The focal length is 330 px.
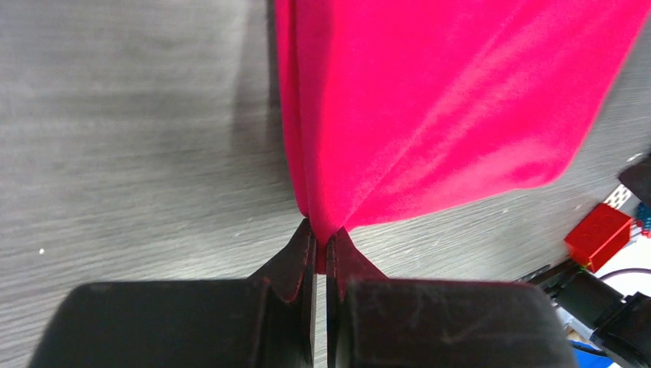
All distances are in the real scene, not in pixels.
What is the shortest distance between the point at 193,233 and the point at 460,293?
4.91 inches

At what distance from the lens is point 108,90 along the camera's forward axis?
0.097 metres

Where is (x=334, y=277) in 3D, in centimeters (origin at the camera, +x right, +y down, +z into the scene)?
(0.2, 2.2, 8.1)

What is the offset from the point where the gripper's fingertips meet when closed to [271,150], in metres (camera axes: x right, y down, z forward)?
(-0.019, -0.032, -0.014)

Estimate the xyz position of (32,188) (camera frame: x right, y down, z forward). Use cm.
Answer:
(-9.0, 0.1, 10.0)

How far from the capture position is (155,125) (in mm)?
108

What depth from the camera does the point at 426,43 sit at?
0.465 feet

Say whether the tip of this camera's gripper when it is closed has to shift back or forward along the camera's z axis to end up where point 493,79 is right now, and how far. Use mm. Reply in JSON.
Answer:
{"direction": "forward", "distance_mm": 27}

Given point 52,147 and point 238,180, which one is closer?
point 52,147

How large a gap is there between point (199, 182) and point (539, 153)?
0.223 metres

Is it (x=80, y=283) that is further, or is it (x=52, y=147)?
(x=80, y=283)

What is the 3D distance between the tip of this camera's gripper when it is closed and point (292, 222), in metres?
0.018

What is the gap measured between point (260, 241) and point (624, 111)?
0.339 m

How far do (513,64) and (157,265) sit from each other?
0.202m

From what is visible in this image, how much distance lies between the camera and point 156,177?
0.117 m

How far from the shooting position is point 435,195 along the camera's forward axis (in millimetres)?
195

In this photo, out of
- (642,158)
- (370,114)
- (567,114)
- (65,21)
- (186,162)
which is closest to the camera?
(65,21)

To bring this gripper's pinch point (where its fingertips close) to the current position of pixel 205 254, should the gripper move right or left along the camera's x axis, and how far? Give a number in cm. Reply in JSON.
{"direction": "left", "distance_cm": 5.0}

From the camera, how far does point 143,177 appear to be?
11.5 centimetres

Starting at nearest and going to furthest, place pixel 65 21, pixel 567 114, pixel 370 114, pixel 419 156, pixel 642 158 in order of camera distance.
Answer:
1. pixel 65 21
2. pixel 370 114
3. pixel 419 156
4. pixel 567 114
5. pixel 642 158

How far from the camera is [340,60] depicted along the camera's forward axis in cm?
12.5

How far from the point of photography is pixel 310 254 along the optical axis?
100mm

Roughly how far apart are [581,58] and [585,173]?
17.1cm

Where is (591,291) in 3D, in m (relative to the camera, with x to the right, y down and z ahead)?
(0.355, 0.141, 0.436)

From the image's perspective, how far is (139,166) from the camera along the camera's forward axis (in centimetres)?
11.3

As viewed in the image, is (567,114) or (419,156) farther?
(567,114)

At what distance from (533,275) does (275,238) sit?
15.78 inches
